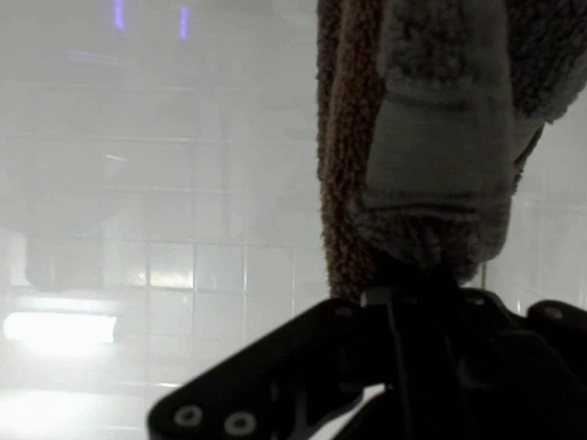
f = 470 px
Q1. Distance of pixel (238, 284) relative to pixel (245, 68)?
[A] 55.0in
[B] 14.9in
[C] 105.7in
[D] 28.6in
A1. [B] 14.9in

Q2. the depth at pixel (238, 284)?
[A] 34.5in
[B] 16.3in
A2. [A] 34.5in

Q3. Estimate the real-world distance between pixel (47, 207) and pixel (165, 335).
[A] 2.7in
[B] 25.0in
[C] 5.6in
[D] 11.9in
A3. [D] 11.9in

Q4. Would pixel (47, 207) be more than 16in from the camera in this shot?
[A] Yes
[B] No
A4. [A] Yes

Q5. Depth to pixel (157, 379), please.
[A] 17.4in
[B] 36.3in
A5. [B] 36.3in

Q6. Which is the more faraway one, pixel (245, 68) or pixel (165, 335)?
[A] pixel (165, 335)
[B] pixel (245, 68)
A6. [A] pixel (165, 335)

Q7. how far away is pixel (26, 313) from the camera in this shot
[A] 34.6in
[B] 60.0in
A7. [A] 34.6in

